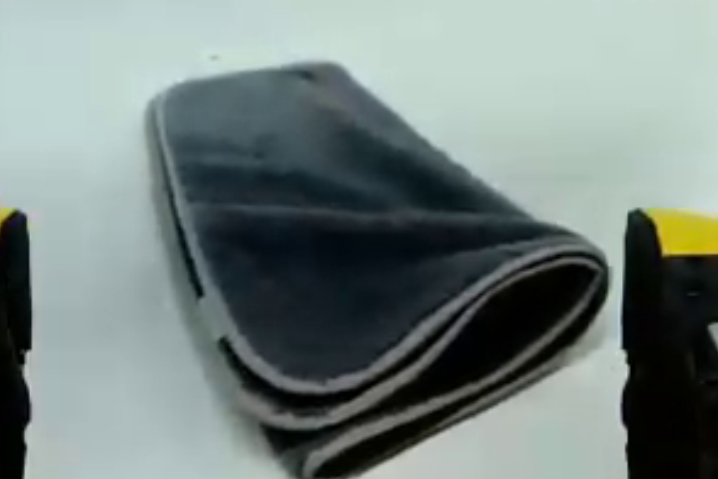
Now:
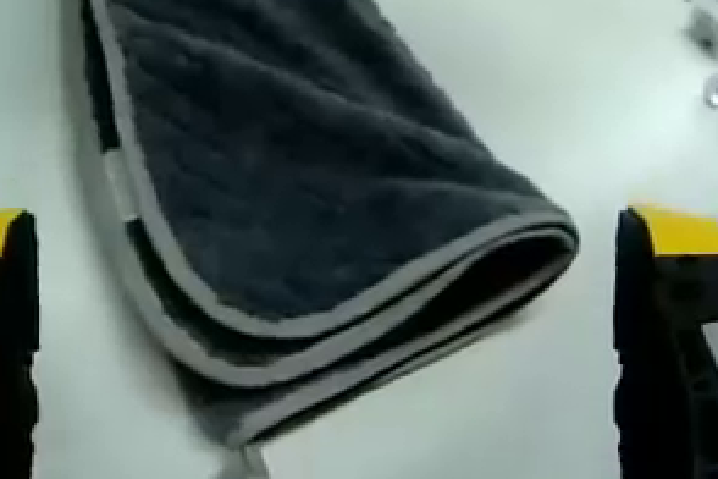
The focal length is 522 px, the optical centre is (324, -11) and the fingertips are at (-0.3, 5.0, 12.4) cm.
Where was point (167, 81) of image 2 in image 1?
[232, 242]
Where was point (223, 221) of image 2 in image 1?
[281, 321]
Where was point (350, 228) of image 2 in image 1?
[381, 302]
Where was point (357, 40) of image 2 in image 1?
[387, 163]
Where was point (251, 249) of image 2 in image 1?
[304, 335]
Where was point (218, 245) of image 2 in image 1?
[278, 338]
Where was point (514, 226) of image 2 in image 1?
[519, 265]
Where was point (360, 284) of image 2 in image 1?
[392, 341]
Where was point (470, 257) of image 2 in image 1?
[480, 299]
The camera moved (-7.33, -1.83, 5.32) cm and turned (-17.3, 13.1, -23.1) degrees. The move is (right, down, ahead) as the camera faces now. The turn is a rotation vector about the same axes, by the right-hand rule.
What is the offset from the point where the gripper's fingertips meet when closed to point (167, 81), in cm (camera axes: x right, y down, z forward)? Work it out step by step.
In image 1: (232, 242)
Lens distortion: too large to triangulate
Depth ~ 18.2 cm
Right of the camera ~ -5.7 cm
Down from the camera ~ 3.4 cm
Offset = (right, down, depth) - fingertips = (-5.7, 3.4, 18.2) - (-0.3, 5.0, 12.4) = (-5.4, -1.6, 5.8) cm
Between the fingers? no
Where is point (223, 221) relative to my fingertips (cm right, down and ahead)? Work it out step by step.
In image 1: (281, 321)
Lens distortion: too large to triangulate
Depth ~ 15.3 cm
Right of the camera ~ -3.2 cm
Down from the camera ~ 7.4 cm
Offset = (right, down, depth) - fingertips = (-3.2, 7.4, 15.3) - (-0.3, 5.0, 12.4) = (-2.9, 2.4, 2.9) cm
Between the fingers? no
